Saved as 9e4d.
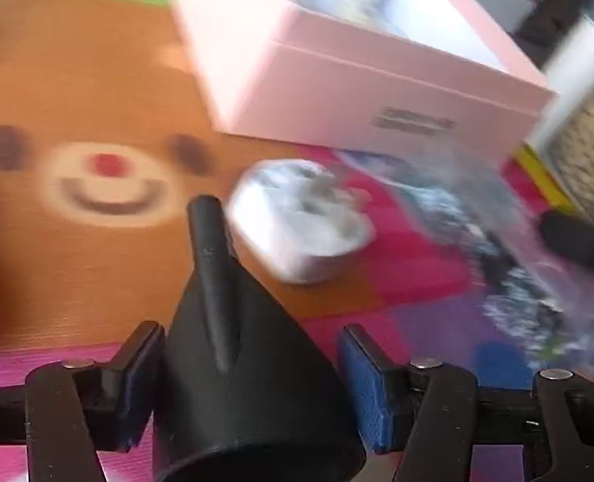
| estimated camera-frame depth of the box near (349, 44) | 237 millimeters |
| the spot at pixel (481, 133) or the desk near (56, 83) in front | The desk near (56, 83) |
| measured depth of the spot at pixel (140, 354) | 114 millimeters |
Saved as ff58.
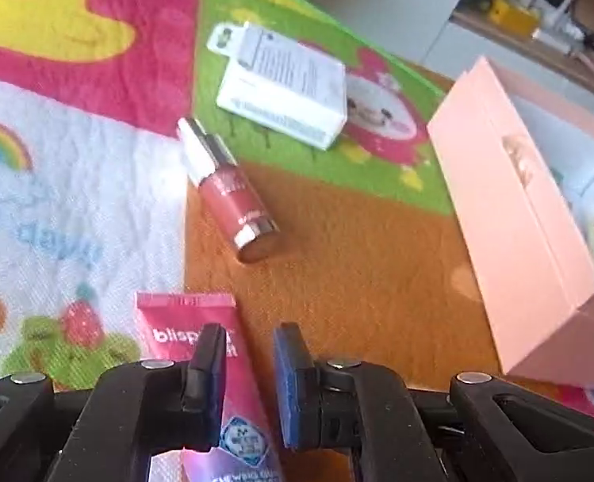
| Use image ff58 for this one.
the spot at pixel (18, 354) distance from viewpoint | 168 millimeters |
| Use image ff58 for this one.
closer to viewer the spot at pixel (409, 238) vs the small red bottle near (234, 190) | The small red bottle near (234, 190) |
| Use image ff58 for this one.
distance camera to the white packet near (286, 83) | 307 millimeters |
